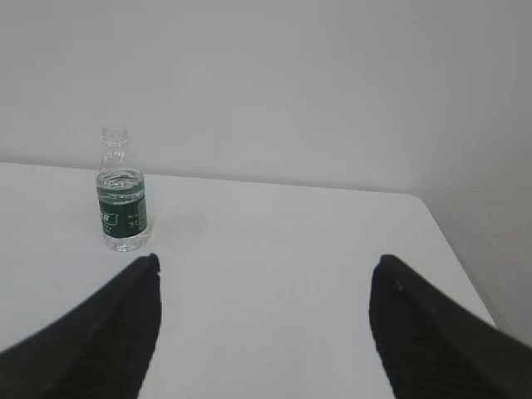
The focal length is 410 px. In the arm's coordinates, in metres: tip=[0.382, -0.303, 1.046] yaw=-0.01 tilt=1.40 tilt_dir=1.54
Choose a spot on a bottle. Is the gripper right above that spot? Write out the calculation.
Bottle: at (121, 194)
Spot straight below the gripper: below the picture
Gap right in the picture ≈ -0.152 m
Gap up in the picture ≈ 0.343 m
Picture right, in the arm's axes = (cos(yaw), sin(yaw)) = (cos(-0.01), sin(-0.01)) = (1.000, -0.010)
Picture up, in the arm's axes = (-sin(yaw), cos(yaw)) = (0.010, 1.000)
Move = gap right * picture right + gap up * picture up = -0.152 * (1.000, -0.010) + 0.343 * (0.010, 1.000) = (-0.149, 0.345) m
Goal = tip + move = (0.382, -0.303) + (-0.149, 0.345) = (0.233, 0.042) m
Distance to move = sqrt((-0.149)^2 + 0.345^2) = 0.376 m
Lined up (within 0.02 m)? 0.376 >= 0.02, so no
